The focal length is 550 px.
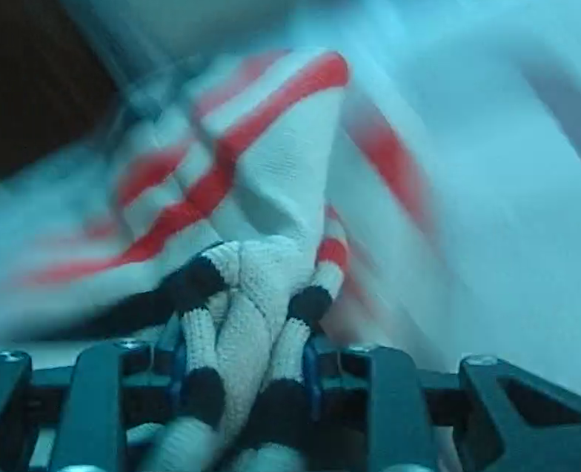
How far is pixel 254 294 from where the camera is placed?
0.443 feet

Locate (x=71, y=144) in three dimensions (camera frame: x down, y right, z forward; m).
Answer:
(-0.380, -0.921, 2.167)

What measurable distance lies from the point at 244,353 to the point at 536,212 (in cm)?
13.8

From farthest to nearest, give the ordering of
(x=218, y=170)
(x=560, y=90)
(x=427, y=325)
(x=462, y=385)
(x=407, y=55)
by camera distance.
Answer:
(x=407, y=55) → (x=560, y=90) → (x=218, y=170) → (x=427, y=325) → (x=462, y=385)

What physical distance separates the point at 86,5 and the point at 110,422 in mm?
1926

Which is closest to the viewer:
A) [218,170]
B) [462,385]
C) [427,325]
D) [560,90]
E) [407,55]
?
[462,385]

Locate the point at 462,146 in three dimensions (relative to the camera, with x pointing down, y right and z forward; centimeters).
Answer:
(-4.2, 8.4, 25.4)

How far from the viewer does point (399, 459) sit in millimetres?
66

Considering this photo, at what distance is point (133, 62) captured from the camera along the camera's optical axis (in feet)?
5.92

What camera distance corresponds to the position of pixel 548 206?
20.0 cm

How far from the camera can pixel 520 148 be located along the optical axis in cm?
23.2

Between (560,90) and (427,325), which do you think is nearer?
(427,325)

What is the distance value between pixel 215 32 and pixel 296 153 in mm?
1820

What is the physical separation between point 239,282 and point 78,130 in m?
2.21

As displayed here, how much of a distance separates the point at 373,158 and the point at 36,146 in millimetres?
2316

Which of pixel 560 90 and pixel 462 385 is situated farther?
pixel 560 90

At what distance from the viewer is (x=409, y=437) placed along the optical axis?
0.232 ft

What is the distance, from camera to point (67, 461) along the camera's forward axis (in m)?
0.06

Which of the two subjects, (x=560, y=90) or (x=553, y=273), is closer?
(x=553, y=273)

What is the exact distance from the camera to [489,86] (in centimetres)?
28.3

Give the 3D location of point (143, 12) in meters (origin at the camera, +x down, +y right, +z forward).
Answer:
(-0.798, -0.522, 1.803)

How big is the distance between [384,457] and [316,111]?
15.6 centimetres

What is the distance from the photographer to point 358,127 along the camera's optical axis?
21.9 cm
